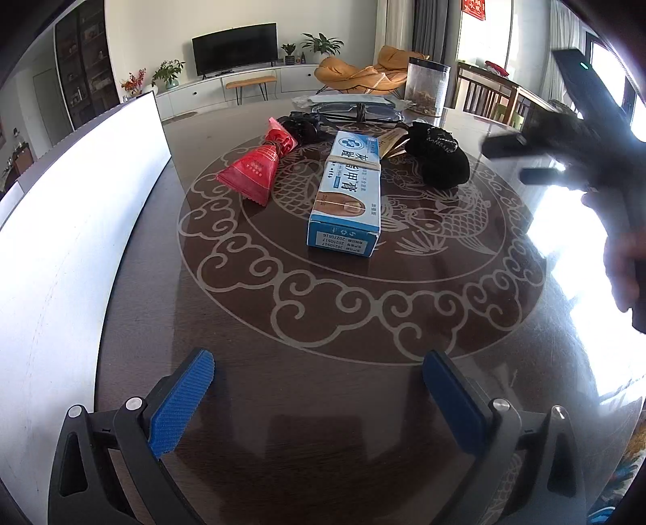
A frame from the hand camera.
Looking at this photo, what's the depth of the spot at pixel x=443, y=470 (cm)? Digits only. 8.0
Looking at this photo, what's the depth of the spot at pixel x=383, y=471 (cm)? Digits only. 8.3
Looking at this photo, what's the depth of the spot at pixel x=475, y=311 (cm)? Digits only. 12.9
